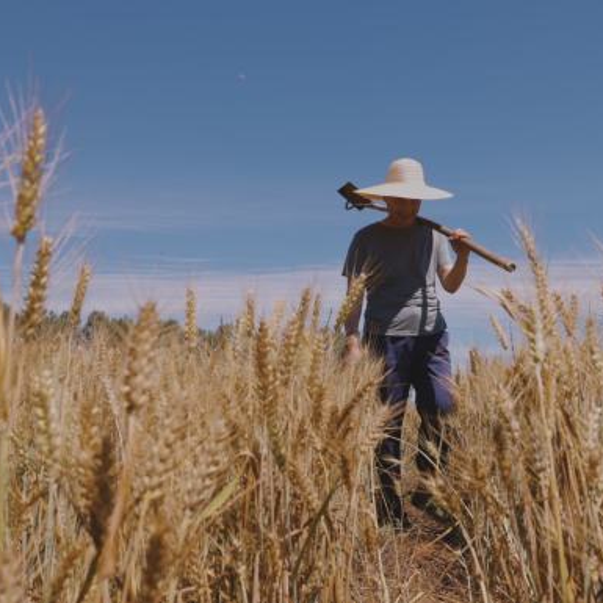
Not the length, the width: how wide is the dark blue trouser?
approximately 1 foot

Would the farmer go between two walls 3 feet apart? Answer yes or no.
yes

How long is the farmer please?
approximately 6 feet

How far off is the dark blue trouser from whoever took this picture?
approximately 13 feet

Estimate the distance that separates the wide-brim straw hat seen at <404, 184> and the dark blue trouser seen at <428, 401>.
approximately 3 feet

